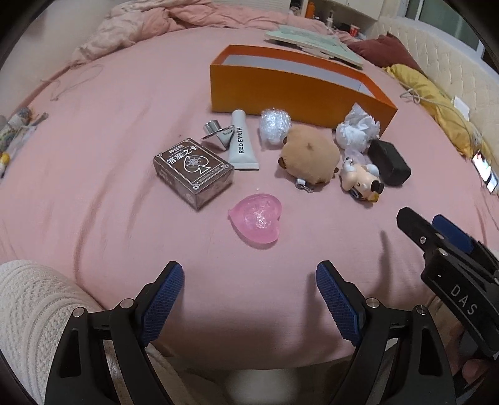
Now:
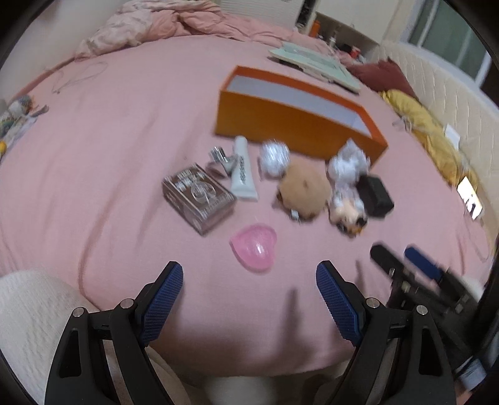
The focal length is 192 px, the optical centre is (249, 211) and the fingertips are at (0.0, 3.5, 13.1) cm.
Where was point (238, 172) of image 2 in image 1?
[236, 143]
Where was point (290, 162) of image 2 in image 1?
[291, 127]
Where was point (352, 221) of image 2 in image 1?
[367, 186]
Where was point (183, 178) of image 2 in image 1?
[175, 152]
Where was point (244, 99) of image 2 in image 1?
[238, 70]
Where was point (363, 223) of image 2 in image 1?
[379, 190]
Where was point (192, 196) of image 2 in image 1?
[184, 169]
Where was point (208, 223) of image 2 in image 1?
[203, 196]
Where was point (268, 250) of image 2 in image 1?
[272, 221]
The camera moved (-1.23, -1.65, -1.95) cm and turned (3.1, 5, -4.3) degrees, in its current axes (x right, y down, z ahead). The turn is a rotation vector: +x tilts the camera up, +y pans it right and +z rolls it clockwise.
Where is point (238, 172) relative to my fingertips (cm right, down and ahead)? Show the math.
Match in image 1: (236, 143)
Lens distortion: too large to triangulate
Depth by eye ~ 19.9 cm
Right of the camera = (x - centre x) * depth / focal length = (238 - 249) * 19.9 / 192 = -1.1 cm
Down from the camera = (y - centre y) * depth / focal length = (172 - 211) * 19.9 / 192 = -4.0 cm
From the fingertips = (right, down, depth) - fingertips = (-1.1, -4.0, 19.9) - (0.0, 3.5, 13.1) = (-1.1, -7.5, 6.8) cm
Would closing now pinch that exact spot? no
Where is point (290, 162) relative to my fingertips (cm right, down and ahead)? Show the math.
Match in image 1: (291, 127)
Lens distortion: too large to triangulate
Depth by eye ~ 20.2 cm
Right of the camera ~ 4.4 cm
Down from the camera ~ -5.4 cm
From the fingertips = (right, down, depth) - fingertips = (4.4, -5.4, 20.2) - (0.0, 3.5, 13.1) = (4.4, -8.9, 7.1) cm
Would closing now pinch that exact spot? no
